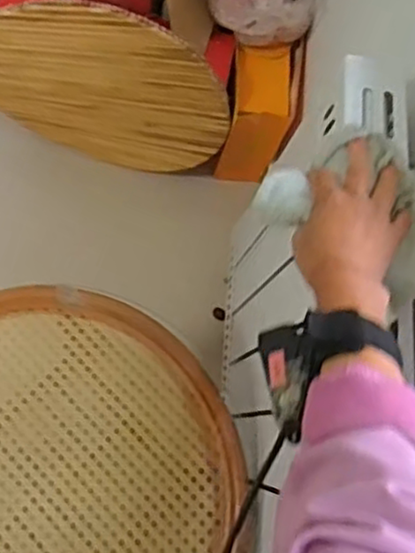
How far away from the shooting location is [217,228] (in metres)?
1.424

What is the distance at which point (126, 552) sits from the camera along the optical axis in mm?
798

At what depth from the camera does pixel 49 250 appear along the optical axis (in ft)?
4.756

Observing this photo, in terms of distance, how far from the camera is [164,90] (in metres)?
1.120

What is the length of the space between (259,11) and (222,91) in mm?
151

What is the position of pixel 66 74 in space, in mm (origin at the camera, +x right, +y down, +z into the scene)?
(-236, -339, 1108)

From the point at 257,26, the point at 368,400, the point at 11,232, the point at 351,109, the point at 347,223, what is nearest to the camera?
the point at 368,400

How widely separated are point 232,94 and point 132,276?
19.18 inches

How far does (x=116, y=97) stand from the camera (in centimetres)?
115.7

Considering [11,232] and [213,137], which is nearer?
[213,137]

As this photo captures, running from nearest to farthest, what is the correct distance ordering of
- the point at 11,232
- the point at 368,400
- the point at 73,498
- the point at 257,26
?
1. the point at 368,400
2. the point at 73,498
3. the point at 257,26
4. the point at 11,232

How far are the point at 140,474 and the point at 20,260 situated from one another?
73.9 cm

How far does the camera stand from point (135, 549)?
79.8 centimetres

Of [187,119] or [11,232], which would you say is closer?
[187,119]

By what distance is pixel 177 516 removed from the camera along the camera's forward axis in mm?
810

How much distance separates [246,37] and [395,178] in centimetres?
67.4

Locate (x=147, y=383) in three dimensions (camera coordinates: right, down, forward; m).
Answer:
(-0.073, 0.126, 0.840)

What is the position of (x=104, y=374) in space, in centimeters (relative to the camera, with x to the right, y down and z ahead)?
(-12.4, 11.5, 83.5)

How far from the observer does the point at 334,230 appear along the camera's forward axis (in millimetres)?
536

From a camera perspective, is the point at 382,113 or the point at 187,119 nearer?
the point at 382,113

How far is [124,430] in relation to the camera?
82.5cm

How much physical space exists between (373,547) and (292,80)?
1006 millimetres

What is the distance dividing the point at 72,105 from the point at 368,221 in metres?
0.795
